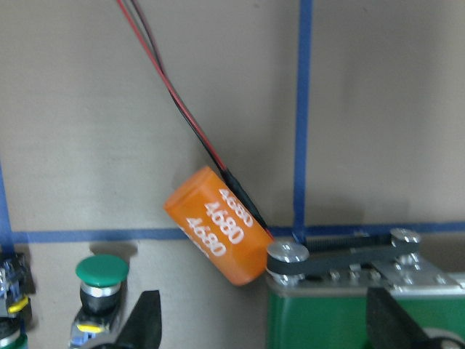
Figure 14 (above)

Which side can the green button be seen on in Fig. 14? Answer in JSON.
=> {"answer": "left"}
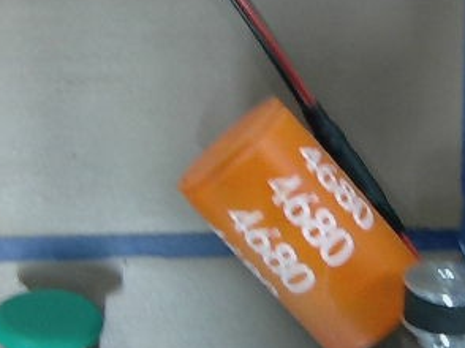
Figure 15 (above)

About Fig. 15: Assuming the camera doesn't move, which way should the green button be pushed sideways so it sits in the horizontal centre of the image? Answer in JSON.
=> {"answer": "right"}
